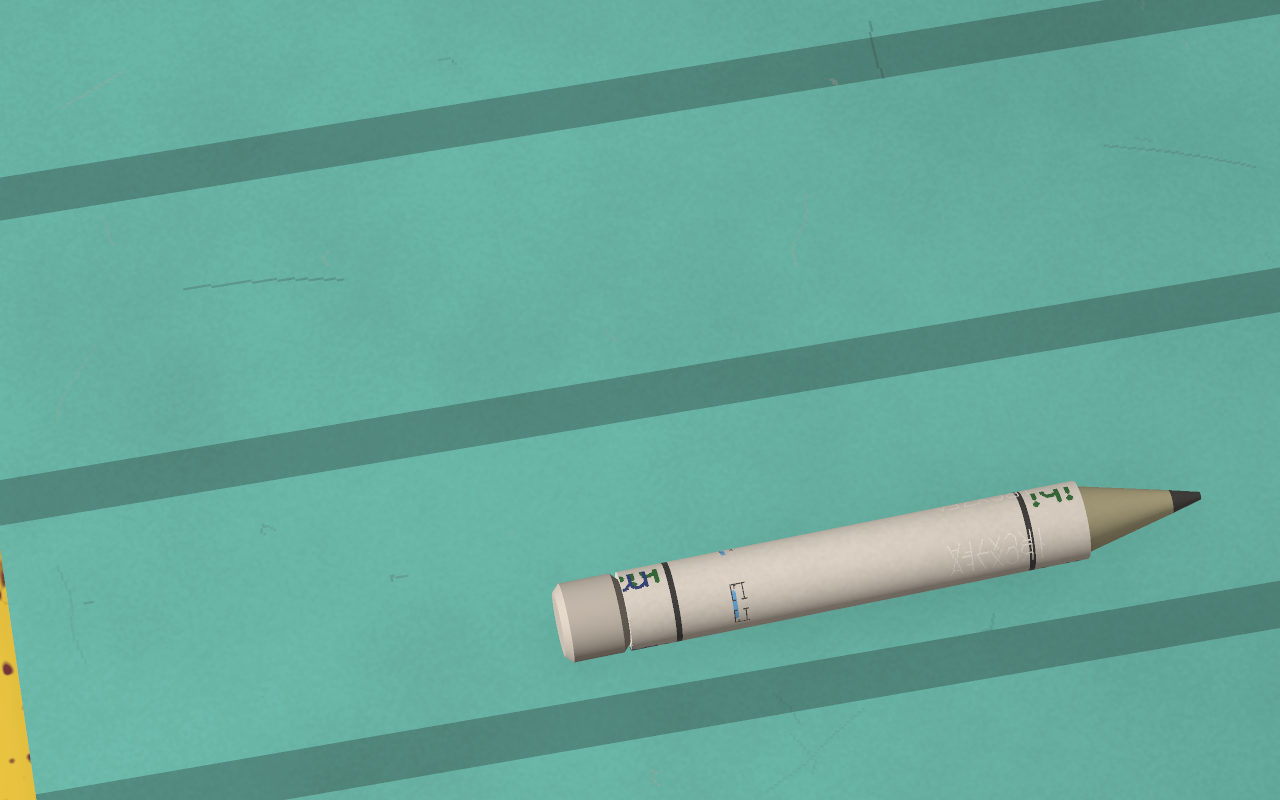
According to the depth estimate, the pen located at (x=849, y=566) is 66 cm from the camera.
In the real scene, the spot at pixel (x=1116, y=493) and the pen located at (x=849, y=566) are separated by 4 cm, point to point.
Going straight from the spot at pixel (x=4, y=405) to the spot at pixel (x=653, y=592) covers 10 cm.
